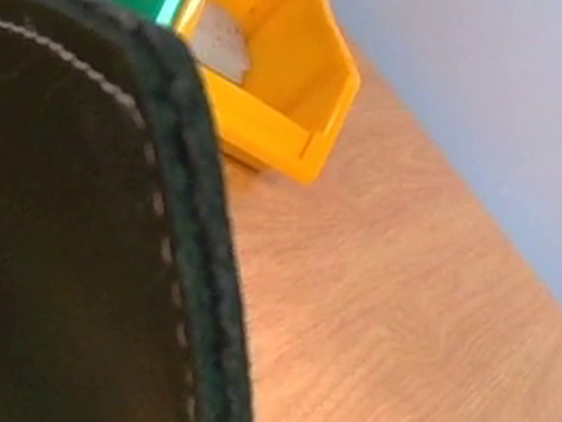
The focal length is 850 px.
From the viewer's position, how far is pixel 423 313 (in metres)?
0.54

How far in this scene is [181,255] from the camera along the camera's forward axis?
0.07m

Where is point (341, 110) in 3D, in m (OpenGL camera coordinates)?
(0.033, 0.056, -0.483)

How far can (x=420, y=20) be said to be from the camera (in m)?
0.78

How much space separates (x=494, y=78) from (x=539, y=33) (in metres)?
0.05

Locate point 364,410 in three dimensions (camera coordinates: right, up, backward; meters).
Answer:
(0.042, -0.101, -0.431)

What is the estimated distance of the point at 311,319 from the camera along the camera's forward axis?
1.473 feet

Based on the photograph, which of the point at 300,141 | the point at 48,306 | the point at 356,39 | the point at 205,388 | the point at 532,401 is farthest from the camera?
the point at 356,39

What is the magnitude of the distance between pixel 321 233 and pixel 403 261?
82 millimetres

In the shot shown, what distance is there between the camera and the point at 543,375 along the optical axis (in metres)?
0.61

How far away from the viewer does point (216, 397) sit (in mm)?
72

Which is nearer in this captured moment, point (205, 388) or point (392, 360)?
point (205, 388)

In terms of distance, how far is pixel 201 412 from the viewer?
0.07 meters

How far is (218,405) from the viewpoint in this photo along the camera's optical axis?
0.07 m

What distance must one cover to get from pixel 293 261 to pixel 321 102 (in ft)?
0.31

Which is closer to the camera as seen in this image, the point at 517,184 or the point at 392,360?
the point at 392,360

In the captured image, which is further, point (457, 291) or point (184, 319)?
point (457, 291)

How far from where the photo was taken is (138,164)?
7.4 cm

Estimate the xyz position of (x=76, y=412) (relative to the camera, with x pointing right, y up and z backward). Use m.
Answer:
(-0.027, -0.027, -0.109)

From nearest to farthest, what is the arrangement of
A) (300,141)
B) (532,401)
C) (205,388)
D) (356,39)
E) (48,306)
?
(205,388)
(48,306)
(300,141)
(532,401)
(356,39)

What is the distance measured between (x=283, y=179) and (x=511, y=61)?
12.36 inches

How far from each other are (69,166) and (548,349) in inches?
24.28

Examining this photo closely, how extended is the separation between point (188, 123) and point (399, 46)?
0.74 meters
